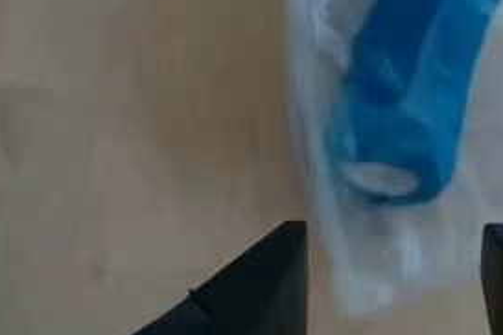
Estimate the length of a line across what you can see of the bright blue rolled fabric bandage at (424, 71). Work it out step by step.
True size ≈ 4.1 cm
Endpoints: (351, 51), (470, 84)
Size in pixels = √((470 - 351)² + (84 - 51)²) = 123 px
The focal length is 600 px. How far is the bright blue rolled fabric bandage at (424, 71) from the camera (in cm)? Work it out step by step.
Distance from the camera = focal length × true size / size in pixels = 600 × 4.1 / 123 = 20.0 cm
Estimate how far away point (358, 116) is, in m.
0.187
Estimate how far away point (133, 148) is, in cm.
18.8
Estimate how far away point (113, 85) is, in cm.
19.6
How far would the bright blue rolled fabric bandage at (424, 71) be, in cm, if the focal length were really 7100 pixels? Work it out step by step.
Distance from the camera = focal length × true size / size in pixels = 7100 × 4.1 / 123 = 236.7 cm
